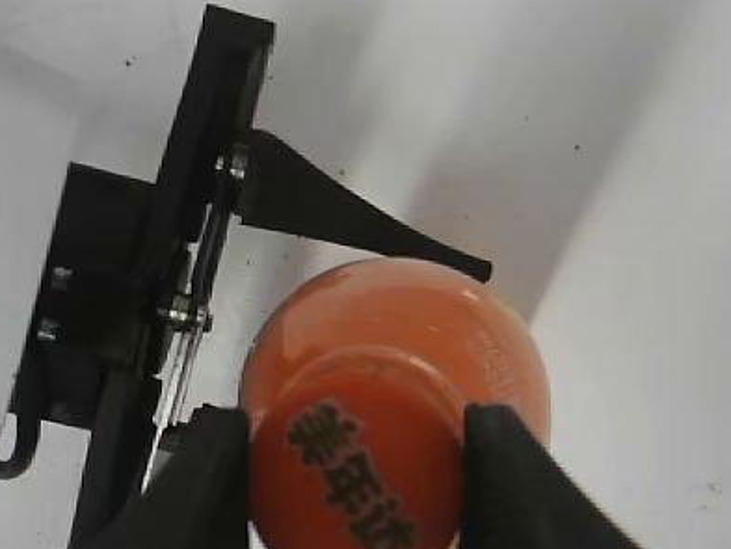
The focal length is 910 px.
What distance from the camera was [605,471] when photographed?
1.142ft

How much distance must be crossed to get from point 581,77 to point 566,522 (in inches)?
11.12

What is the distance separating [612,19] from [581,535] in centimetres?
29.3

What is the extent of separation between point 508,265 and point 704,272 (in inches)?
2.83

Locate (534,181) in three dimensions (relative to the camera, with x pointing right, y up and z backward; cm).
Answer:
(6.5, 3.6, -34.9)

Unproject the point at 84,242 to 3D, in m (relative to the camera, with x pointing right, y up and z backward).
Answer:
(-0.066, 0.007, -0.214)

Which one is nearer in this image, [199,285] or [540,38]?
[199,285]

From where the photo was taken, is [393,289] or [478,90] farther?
[478,90]

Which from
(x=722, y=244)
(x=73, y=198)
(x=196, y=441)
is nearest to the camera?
(x=196, y=441)

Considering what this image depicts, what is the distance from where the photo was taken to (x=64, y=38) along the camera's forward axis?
0.373m

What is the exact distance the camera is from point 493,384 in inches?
6.22

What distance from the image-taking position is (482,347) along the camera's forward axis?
16.2 centimetres

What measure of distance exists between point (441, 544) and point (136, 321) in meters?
0.117

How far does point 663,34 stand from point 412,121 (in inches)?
3.85

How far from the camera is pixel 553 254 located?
34.9cm

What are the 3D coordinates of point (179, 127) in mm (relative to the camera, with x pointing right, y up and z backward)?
(-47, 37, -231)

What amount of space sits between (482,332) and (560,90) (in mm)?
206

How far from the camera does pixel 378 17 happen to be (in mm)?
356

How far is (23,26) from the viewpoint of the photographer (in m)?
0.376

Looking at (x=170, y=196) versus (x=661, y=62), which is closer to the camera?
(x=170, y=196)

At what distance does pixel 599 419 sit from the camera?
34.8 centimetres

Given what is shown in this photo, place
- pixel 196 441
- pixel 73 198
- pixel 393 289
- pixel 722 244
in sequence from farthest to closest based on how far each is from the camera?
pixel 722 244
pixel 73 198
pixel 393 289
pixel 196 441

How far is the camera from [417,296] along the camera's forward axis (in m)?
0.166
